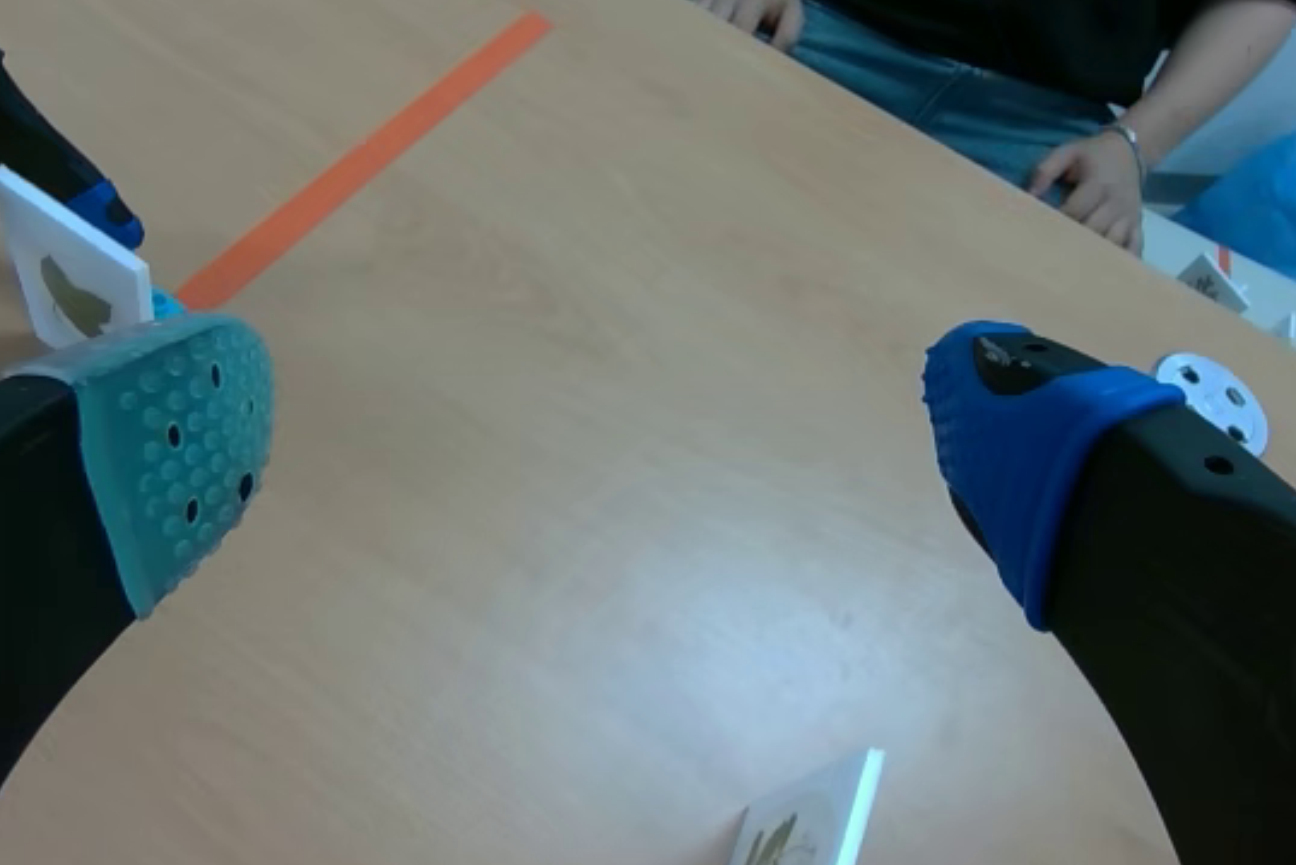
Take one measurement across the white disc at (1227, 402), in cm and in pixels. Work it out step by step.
True span ≈ 7.6 cm
Edges: (1167, 357), (1267, 432)
Span in pixels = sqrt((1267 - 1167)^2 + (432 - 357)^2) = 125 px
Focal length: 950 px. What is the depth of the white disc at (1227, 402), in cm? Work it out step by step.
Depth = focal length * true span / span in pixels = 950 * 7.6 / 125 = 57.8 cm
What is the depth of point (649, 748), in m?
0.36
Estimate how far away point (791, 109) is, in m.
0.63
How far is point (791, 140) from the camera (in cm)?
60.8
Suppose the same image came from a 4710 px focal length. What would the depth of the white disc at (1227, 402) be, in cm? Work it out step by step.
Depth = focal length * true span / span in pixels = 4710 * 7.6 / 125 = 286.4 cm
